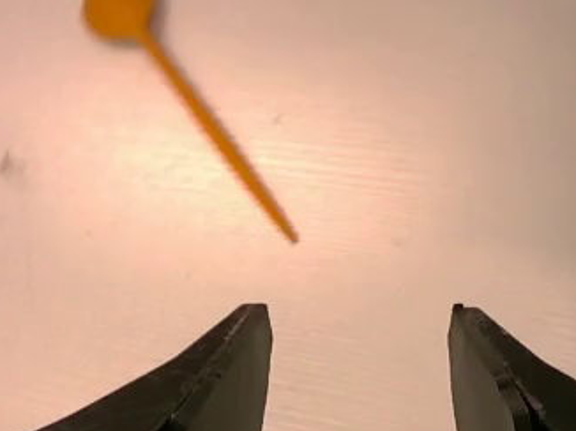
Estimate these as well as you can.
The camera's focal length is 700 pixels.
What's the camera depth reading for pixel x=440, y=7?
a: 334mm
b: 159mm
a
Depth to pixel x=463, y=262, please.
a: 311mm
b: 193mm
a
Pixel x=400, y=87 — depth?
a: 332mm
b: 164mm
a
Pixel x=124, y=66 and pixel x=467, y=257: which is further from the camera?
a: pixel x=124, y=66
b: pixel x=467, y=257
a
Calculate the distance from pixel x=15, y=308 to pixel x=285, y=325.
a: 270mm
b: 69mm
c: 35mm
d: 137mm
d
Give the 3D distance separating pixel x=440, y=7 and pixel x=463, y=262.
a: 125mm
b: 501mm
c: 1003mm
d: 250mm
a
What's the camera's distance to pixel x=15, y=308?
a: 555mm
b: 866mm
c: 1351mm
d: 356mm
d
